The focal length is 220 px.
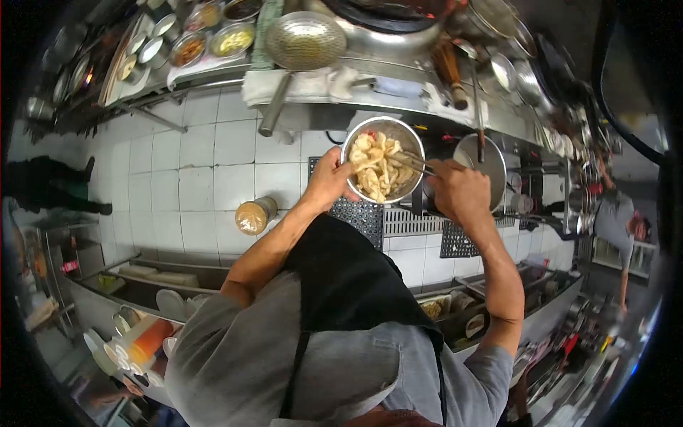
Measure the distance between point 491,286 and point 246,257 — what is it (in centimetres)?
43.8

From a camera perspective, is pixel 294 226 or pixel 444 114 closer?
pixel 294 226

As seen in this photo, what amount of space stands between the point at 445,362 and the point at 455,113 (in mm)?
644

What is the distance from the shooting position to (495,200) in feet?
3.38

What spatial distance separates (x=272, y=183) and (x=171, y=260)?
0.88 m

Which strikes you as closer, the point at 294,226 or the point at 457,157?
the point at 294,226

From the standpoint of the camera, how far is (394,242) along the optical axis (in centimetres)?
140.6

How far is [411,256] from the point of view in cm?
140.7

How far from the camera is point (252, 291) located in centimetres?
34.7

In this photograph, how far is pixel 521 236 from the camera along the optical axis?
140.0cm

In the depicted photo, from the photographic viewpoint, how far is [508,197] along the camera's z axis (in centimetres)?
127.7

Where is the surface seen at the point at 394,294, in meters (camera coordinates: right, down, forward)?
(0.085, 0.133, 0.305)

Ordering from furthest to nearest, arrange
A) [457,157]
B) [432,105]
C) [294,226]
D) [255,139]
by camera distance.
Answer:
[255,139], [457,157], [432,105], [294,226]

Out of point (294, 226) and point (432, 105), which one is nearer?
point (294, 226)

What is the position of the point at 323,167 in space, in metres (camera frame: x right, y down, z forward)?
(-0.026, -0.065, 0.375)

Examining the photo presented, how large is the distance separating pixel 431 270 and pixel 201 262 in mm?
1542

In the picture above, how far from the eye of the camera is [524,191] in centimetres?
142.4

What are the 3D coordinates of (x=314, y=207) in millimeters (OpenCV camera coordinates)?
(-41, 3, 369)

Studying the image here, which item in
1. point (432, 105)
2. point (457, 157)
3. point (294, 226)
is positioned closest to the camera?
point (294, 226)

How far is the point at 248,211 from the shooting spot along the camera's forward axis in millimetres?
941

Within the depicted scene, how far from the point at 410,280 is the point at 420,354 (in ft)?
4.36

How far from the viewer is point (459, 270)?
141.6 centimetres

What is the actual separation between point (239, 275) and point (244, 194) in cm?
98.6
